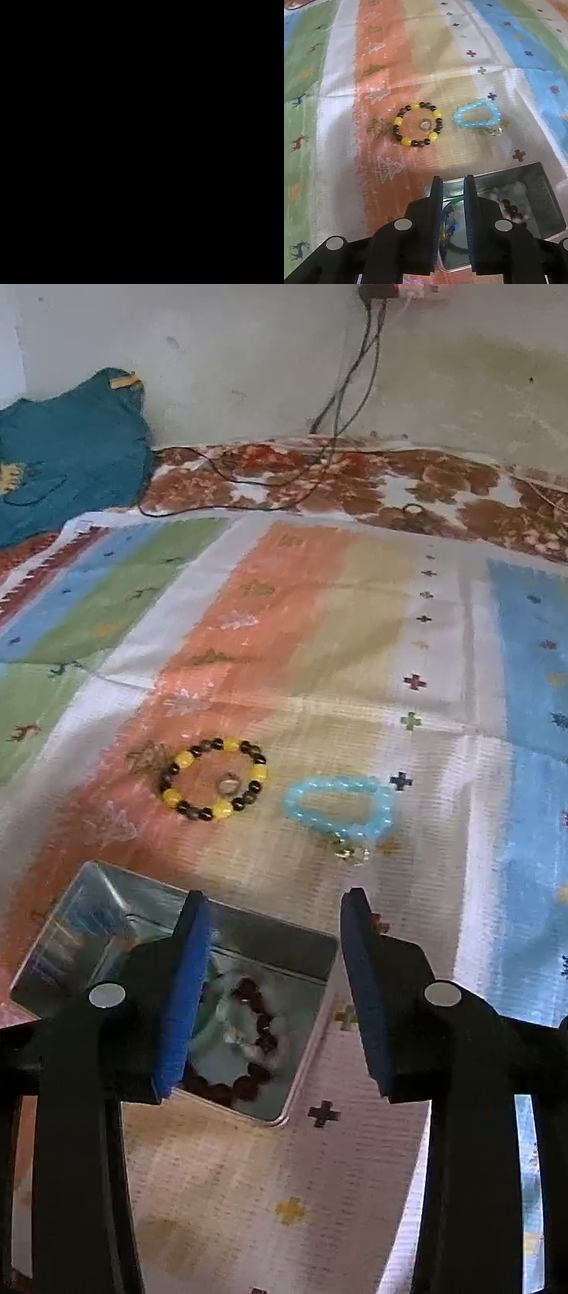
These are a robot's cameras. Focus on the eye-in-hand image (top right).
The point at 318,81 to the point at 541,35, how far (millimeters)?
~540 mm.

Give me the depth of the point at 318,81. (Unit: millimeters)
~368 mm.

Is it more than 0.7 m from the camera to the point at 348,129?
No.

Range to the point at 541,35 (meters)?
~0.473 m.

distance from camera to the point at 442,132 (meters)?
~0.329 m.

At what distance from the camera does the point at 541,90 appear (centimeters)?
~36.7 cm.

